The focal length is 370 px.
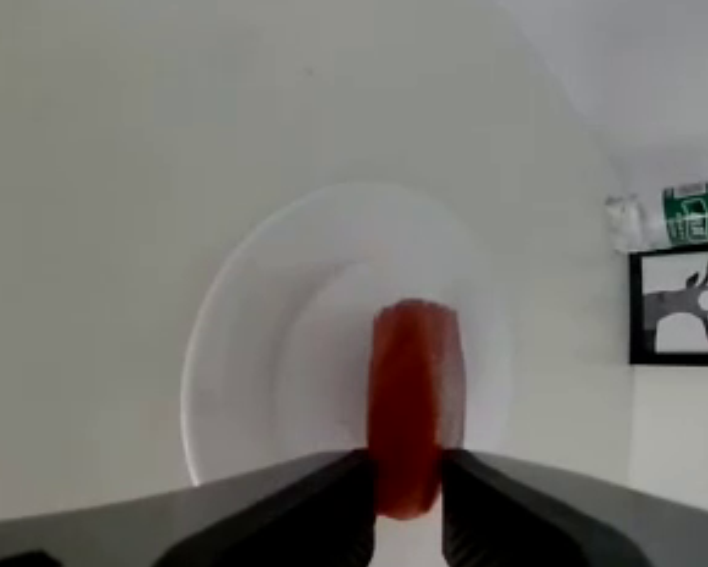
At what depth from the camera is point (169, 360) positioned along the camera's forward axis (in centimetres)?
11.1

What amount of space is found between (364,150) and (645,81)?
22.82 inches

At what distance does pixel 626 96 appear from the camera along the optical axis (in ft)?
1.462

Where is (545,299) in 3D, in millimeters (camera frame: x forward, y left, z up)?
(242, -138, -12)

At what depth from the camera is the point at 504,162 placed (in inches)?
8.83

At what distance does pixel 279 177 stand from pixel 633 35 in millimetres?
706

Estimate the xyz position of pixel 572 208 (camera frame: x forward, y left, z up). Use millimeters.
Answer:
(286, -193, 67)

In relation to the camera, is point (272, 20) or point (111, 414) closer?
point (111, 414)

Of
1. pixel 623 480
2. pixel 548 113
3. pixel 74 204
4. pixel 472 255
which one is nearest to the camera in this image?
pixel 74 204

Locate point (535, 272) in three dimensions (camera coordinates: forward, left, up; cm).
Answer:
(23.8, -12.7, 0.8)

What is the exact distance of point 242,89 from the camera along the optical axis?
12.6cm

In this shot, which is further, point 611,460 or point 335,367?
point 611,460

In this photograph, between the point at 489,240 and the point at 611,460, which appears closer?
the point at 489,240

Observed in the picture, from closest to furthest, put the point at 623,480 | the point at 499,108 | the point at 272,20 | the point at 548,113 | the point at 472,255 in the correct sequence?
1. the point at 272,20
2. the point at 472,255
3. the point at 499,108
4. the point at 548,113
5. the point at 623,480

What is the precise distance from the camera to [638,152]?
418 millimetres

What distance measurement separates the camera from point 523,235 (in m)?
0.231

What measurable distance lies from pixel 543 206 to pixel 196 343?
0.249 meters

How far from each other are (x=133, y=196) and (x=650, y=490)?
537 millimetres

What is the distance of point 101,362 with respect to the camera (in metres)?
0.099

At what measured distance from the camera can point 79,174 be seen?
3.77 inches

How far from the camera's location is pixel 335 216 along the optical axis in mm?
147

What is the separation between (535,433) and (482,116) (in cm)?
21.8

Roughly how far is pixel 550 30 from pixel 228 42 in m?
0.774
